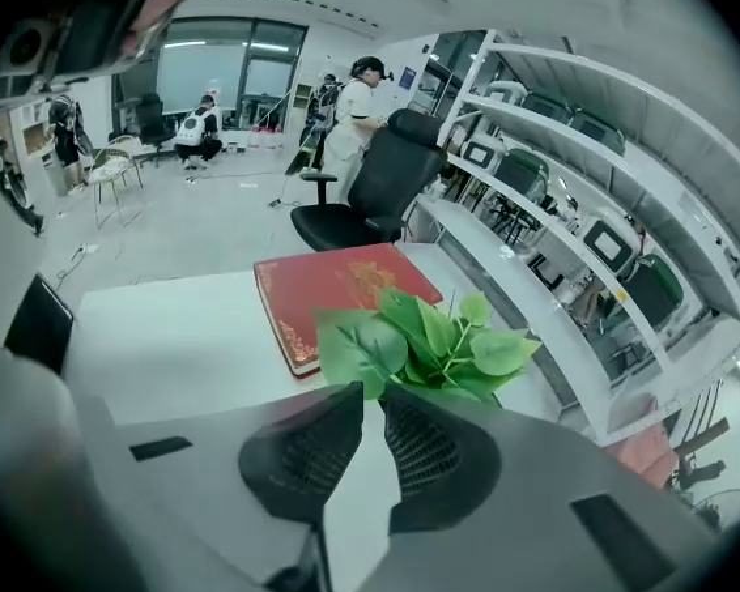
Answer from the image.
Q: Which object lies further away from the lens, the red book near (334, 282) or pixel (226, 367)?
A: The red book near (334, 282) is further away.
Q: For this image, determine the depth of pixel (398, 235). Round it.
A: 111 cm or so.
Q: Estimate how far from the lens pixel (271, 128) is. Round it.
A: 273 cm.
